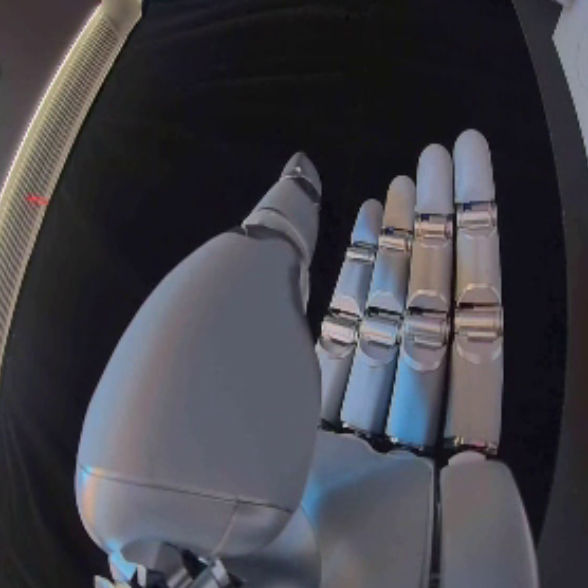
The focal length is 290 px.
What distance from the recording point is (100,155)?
0.978 metres

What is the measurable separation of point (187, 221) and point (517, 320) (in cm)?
85.4

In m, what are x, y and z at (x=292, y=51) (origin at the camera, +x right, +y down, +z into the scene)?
(0.002, -0.628, 0.811)

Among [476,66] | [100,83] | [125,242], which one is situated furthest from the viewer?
[100,83]

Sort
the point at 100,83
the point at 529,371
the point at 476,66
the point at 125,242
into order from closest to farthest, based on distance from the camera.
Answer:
the point at 529,371, the point at 476,66, the point at 125,242, the point at 100,83

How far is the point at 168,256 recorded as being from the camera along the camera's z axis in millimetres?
776

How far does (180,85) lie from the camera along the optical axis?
0.923 metres

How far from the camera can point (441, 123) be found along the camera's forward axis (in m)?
0.642

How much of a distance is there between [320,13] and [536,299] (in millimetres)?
955

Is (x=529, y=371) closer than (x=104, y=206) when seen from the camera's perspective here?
Yes

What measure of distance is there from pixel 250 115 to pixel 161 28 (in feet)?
2.702

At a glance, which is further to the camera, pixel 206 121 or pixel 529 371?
pixel 206 121

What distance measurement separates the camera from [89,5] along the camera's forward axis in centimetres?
93.3

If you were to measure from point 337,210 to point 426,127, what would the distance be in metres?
0.298

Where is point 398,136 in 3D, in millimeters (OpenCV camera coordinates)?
(269, -315, 664)

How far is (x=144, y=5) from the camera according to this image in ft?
3.881

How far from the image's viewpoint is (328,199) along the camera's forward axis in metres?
0.676

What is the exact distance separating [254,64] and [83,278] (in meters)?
0.848

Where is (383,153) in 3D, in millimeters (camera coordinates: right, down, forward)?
(226, -276, 667)

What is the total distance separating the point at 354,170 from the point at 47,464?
51.12 inches

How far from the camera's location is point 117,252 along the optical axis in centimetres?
83.8

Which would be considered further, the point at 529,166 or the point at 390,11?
the point at 390,11

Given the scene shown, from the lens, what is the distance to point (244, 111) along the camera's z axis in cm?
80.9
